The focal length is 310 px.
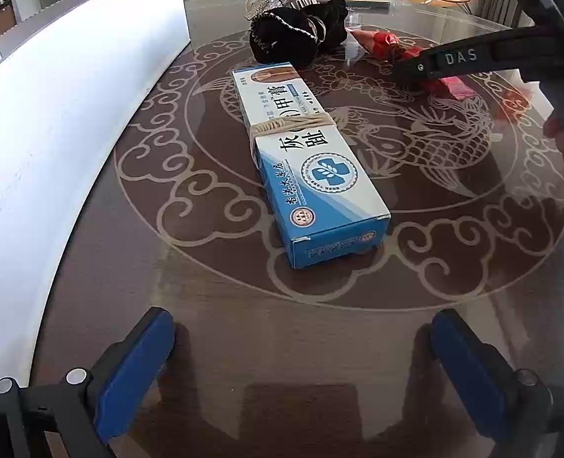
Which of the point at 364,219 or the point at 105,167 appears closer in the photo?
the point at 364,219

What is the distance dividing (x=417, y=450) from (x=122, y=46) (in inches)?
11.17

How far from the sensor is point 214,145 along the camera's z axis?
0.585 ft

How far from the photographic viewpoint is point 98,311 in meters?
0.122

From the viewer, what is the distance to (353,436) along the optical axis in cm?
9.0

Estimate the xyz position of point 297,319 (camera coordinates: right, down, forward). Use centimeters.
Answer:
(0.6, 3.6, 11.8)

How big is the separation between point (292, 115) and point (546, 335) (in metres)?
0.174

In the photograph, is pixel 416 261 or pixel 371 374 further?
pixel 416 261

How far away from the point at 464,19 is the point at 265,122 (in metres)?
0.487

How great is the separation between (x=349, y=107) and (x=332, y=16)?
3.90 inches

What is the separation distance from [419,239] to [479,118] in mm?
138

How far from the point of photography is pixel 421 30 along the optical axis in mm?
299

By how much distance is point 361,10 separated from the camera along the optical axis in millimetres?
338

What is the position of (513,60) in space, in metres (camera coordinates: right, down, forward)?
(0.106, -0.079, 0.095)

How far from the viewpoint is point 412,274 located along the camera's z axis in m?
0.125

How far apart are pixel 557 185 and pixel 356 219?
0.174 meters

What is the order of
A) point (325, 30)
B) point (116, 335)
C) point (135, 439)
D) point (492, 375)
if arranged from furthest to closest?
point (325, 30), point (116, 335), point (135, 439), point (492, 375)

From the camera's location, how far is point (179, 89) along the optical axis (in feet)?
0.733

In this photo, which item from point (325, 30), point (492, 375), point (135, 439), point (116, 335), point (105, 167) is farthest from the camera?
point (325, 30)

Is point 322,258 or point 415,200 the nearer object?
point 322,258

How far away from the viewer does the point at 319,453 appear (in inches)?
3.46

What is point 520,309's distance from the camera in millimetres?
109

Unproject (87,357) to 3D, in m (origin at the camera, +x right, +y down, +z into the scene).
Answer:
(-0.089, 0.058, 0.110)
